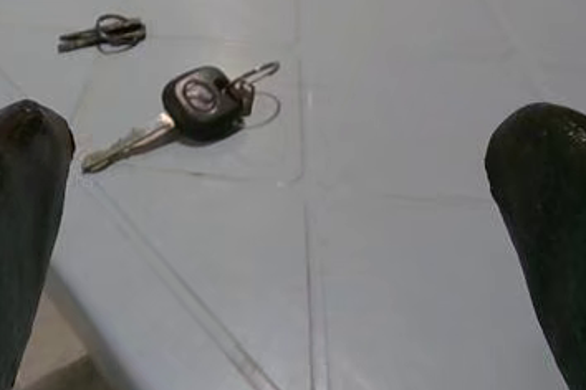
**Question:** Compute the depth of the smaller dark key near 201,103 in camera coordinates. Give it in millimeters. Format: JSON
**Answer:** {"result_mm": 308}

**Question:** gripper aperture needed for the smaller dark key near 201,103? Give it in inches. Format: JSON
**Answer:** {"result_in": 1.2}

